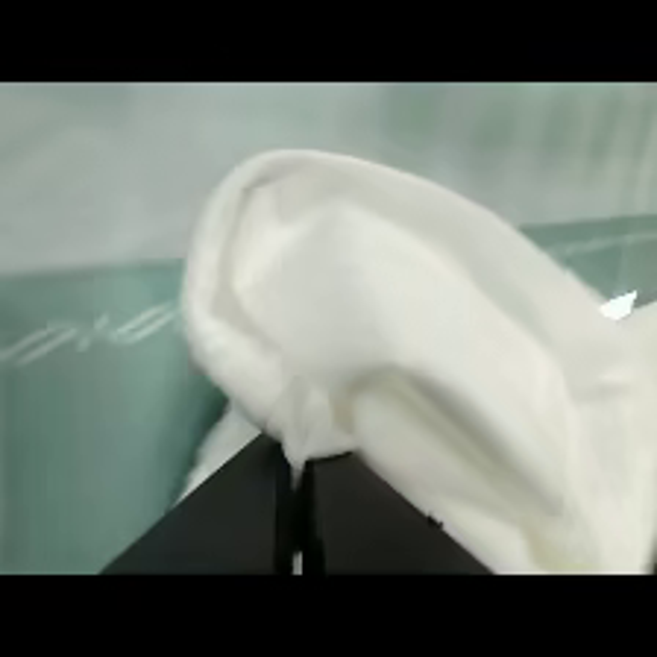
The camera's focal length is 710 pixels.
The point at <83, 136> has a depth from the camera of 17.8 cm.
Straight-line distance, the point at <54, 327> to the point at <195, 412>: 6.6 cm.
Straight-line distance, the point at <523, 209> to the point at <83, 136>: 27.7 cm.
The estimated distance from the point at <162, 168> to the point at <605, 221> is 39.3 cm.
